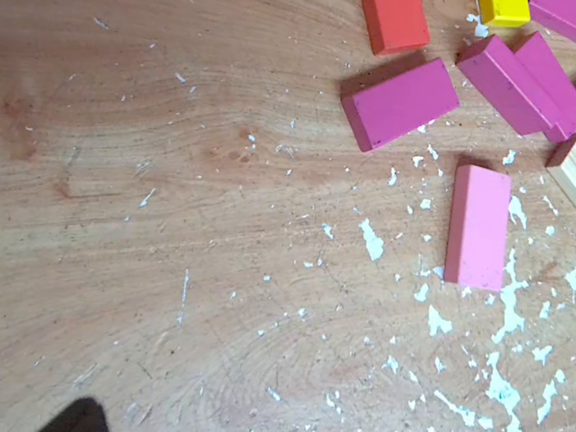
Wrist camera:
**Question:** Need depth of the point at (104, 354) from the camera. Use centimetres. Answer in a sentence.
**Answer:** The camera is separated from the point at (104, 354) by 25.1 cm.

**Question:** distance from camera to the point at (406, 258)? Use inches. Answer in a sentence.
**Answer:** The distance from the camera to the point at (406, 258) is 11.4 in.

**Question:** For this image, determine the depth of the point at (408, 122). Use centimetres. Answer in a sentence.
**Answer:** From where the picture was taken, the point at (408, 122) is about 27.6 cm away.

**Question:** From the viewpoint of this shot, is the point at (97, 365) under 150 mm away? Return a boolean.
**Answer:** False

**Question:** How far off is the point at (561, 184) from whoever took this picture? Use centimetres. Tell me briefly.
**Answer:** The point at (561, 184) is at a depth of 31.5 cm.

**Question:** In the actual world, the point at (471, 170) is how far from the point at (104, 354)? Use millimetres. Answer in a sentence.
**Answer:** The actual distance between the point at (471, 170) and the point at (104, 354) is close to 189 mm.

